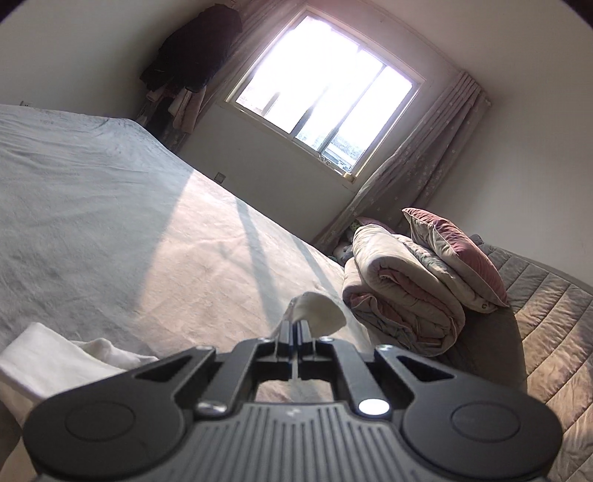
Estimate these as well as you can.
Tell me if pixel 202,143 is nearer to the camera than 100 cm.
Answer: no
What's the camera's distance to the rolled quilt at 400,297? Reply in plain English.
Answer: The z-distance from the camera to the rolled quilt at 400,297 is 92.0 cm.
Which of pixel 333,88 and the wide bed at 111,223 is the camera farther from? Reply in plain English.
Answer: Ranking pixel 333,88 and the wide bed at 111,223 by depth, the farther comes out as pixel 333,88.
Would you say the mauve pillow at 456,245 sits under 60 cm away from the camera?
Answer: no
How far does the camera sit from pixel 277,256? Reply in plain English.
Answer: The distance between the lens and pixel 277,256 is 95.3 cm.
